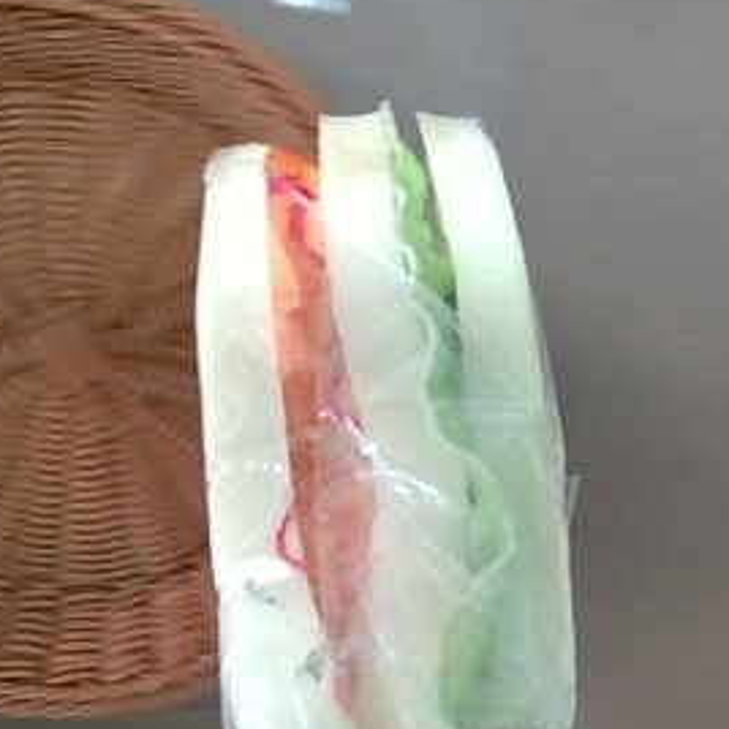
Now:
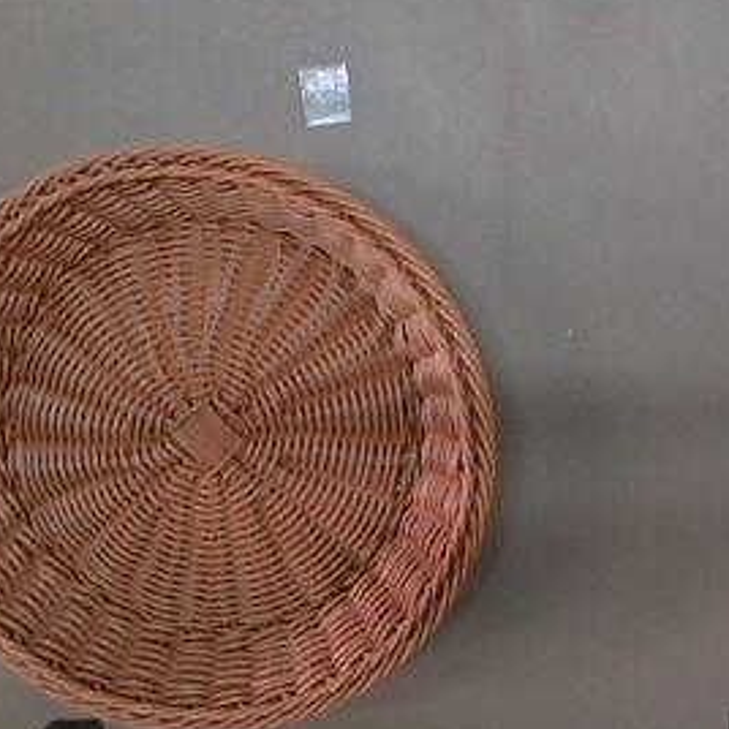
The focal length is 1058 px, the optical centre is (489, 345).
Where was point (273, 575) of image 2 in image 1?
[109, 531]
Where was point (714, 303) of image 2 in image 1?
[701, 338]
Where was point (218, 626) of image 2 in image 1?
[25, 577]
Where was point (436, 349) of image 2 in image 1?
hidden
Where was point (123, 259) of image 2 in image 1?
[15, 107]
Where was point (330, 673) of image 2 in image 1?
[152, 668]
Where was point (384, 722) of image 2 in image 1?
out of view
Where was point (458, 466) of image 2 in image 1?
hidden
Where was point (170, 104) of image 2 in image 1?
out of view
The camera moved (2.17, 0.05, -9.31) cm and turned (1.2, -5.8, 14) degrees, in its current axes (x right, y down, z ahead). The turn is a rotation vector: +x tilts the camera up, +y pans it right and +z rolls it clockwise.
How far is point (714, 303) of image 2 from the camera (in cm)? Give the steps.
Same point in image 1: (701, 338)
Lens distortion: small
Without the rotation = (701, 338) rotated by (-1.2, 5.8, -14) degrees = (808, 294)
Disparity in x = 808 - 714 = 94 px
Pixels from centre = 808 - 489 = 319 px
Depth = (focal length * move right - pixels from centre * move ahead) / disparity = (1058 * 2.17 - 319 * (-9.31)) / 94 = (2295.86 - (-2969.89)) / 94 = 5265.75 / 94 = 56.0 cm
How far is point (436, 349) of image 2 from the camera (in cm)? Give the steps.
Same point in image 1: hidden, so can't triangulate
Estimated depth: about 50.7 cm
